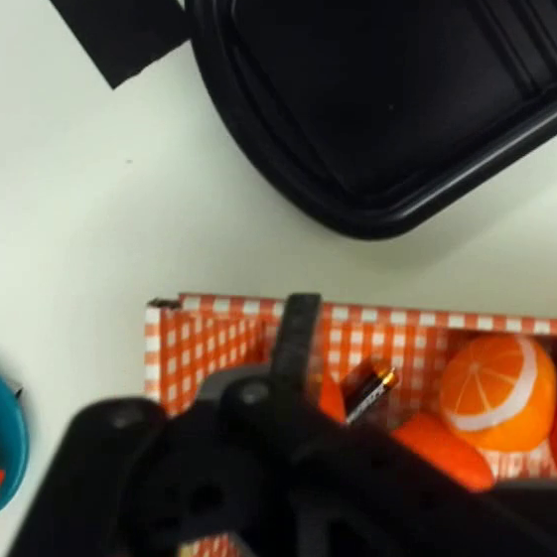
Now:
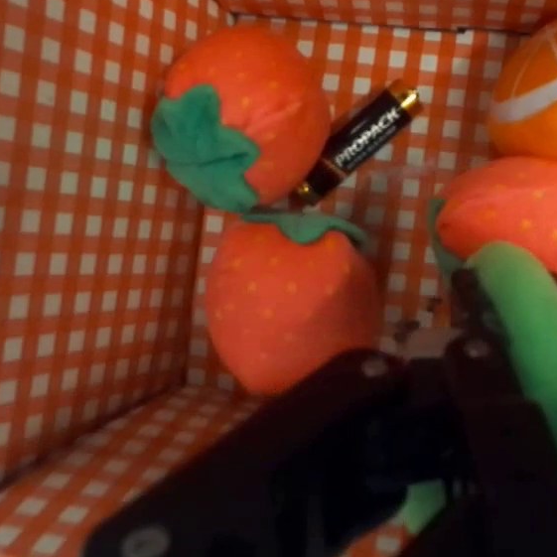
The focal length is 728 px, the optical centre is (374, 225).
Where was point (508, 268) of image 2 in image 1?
hidden
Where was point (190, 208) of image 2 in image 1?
hidden
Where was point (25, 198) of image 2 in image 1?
hidden
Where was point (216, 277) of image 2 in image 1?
hidden
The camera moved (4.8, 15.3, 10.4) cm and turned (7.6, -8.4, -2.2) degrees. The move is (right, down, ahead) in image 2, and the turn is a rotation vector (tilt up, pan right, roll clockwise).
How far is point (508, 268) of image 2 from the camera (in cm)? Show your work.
Match in image 1: hidden, so can't triangulate
Depth by eye ≈ 15.2 cm
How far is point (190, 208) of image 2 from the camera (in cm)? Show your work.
Match in image 1: hidden, so can't triangulate
Depth by eye ≈ 24.1 cm
